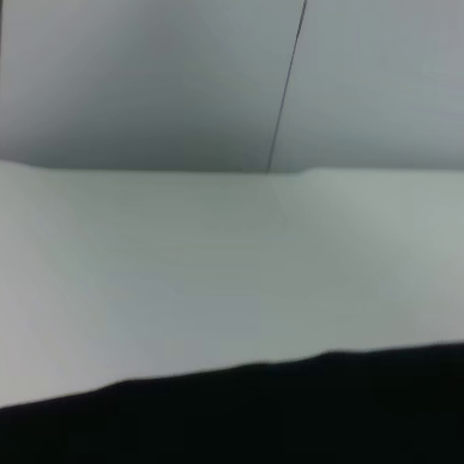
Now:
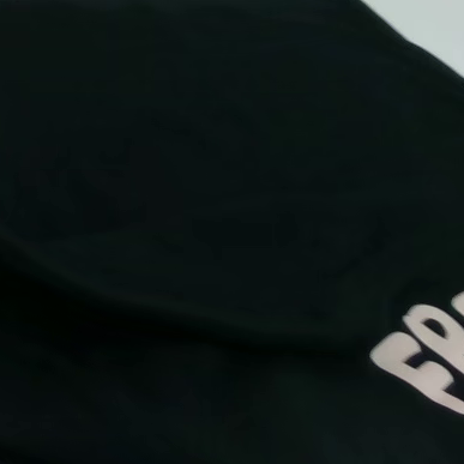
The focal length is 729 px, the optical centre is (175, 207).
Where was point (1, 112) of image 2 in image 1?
out of view
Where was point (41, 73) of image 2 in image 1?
out of view
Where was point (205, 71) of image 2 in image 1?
out of view
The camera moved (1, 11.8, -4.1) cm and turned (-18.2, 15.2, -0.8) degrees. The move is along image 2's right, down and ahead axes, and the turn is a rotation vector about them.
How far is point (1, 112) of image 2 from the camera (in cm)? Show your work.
In image 1: out of view, so can't triangulate
Depth by eye ≈ 37.0 cm
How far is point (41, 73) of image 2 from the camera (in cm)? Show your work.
In image 1: out of view, so can't triangulate
Depth by eye ≈ 40.5 cm
